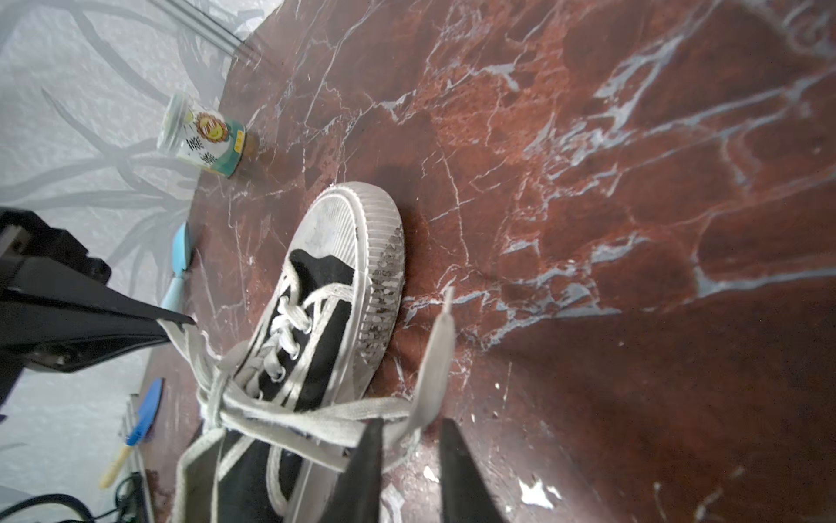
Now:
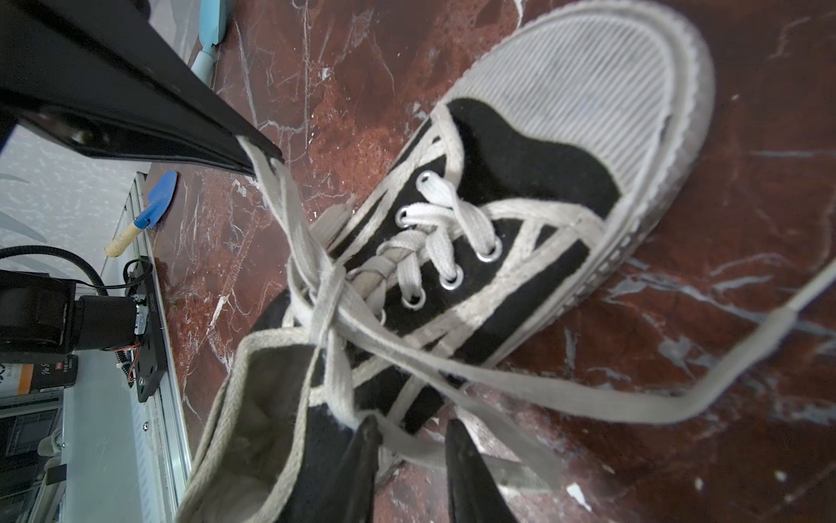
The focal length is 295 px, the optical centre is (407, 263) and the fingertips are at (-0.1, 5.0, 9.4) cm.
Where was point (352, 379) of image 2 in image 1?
[244, 441]
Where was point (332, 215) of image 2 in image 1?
[239, 346]
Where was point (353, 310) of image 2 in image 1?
[232, 394]
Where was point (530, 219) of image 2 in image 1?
[316, 300]
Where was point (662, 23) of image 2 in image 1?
[345, 191]
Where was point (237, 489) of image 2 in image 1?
out of view
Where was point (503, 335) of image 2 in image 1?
[327, 368]
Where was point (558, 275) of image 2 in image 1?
[339, 323]
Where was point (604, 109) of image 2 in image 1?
[334, 234]
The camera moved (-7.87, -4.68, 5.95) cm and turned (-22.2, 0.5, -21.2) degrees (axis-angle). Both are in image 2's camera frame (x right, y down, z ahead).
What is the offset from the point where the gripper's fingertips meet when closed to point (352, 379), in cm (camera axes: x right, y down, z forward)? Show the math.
Same point in image 1: (244, 441)
Lens distortion: small
Corrected for the turn = (244, 441) rotated by (22.2, -0.5, 21.2) degrees = (229, 251)
Parallax in y = 251 - 379 = -128 px
Pixels from centre = 251 - 263 = -12 px
Depth = (focal length * move down - pixels from centre * move ahead) / parallax = (295 * (-4.68) - (-12) * 5.95) / (-128) = (-1380.6 - (-71.4)) / (-128) = -1309.2 / (-128) = 10.2 cm
Right of the camera: about -1.9 cm
Down from the camera: about 3.8 cm
Offset = (right, down, depth) - fingertips = (-1.9, 3.8, 10.2) - (-0.1, 5.0, 9.4) = (-1.8, -1.2, 0.8) cm
Between the fingers? maybe
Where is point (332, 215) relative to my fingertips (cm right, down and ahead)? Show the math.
Same point in image 1: (239, 346)
Lens distortion: small
Corrected for the turn = (239, 346) rotated by (22.2, -0.5, 21.2) degrees = (237, 165)
Parallax in x = 237 - 332 = -95 px
Pixels from centre = 237 - 407 = -170 px
Depth = (focal length * move right - pixels from centre * move ahead) / parallax = (295 * (-7.87) - (-170) * 5.95) / (-95) = (-2321.65 - (-1011.5)) / (-95) = -1310.15 / (-95) = 13.8 cm
Right of the camera = (x - centre x) * depth / focal length = (332 - 407) * 13.8 / 295 = -3.5 cm
Down from the camera = (y - centre y) * depth / focal length = (215 - 263) * 13.8 / 295 = -2.2 cm
Offset = (right, down, depth) - fingertips = (-3.5, -2.2, 13.8) - (-0.1, 5.0, 9.4) = (-3.4, -7.2, 4.4) cm
Between the fingers? no
